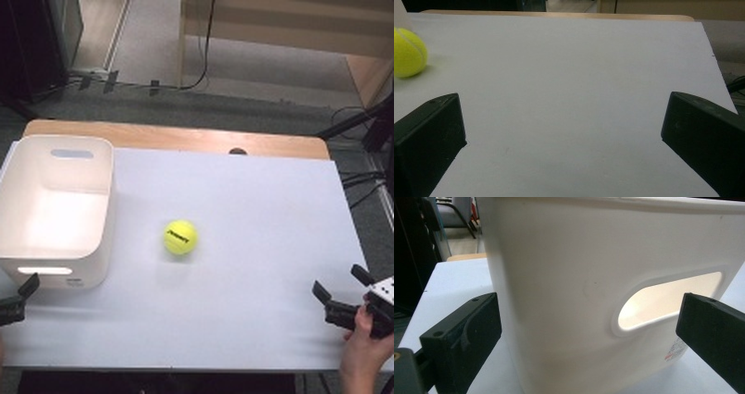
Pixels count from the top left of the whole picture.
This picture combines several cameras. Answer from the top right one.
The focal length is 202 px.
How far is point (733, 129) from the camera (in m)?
0.062
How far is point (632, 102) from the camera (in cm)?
19.7
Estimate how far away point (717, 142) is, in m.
0.066
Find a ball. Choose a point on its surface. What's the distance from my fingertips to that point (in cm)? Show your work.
Where the fingertips would meet: pixel (564, 115), depth ≈ 11.2 cm
Ball: pixel (397, 51), depth ≈ 25.0 cm
Ahead = object depth − fingertip depth = 25.0 − 11.2 = 13.8 cm
Right of the fingertips ≈ -19.8 cm
Down from the fingertips ≈ -7.2 cm
Distance = √(ahead² + right² + down²) = √(13.8² + (-19.8)² + (-7.2)²) = 25.2 cm
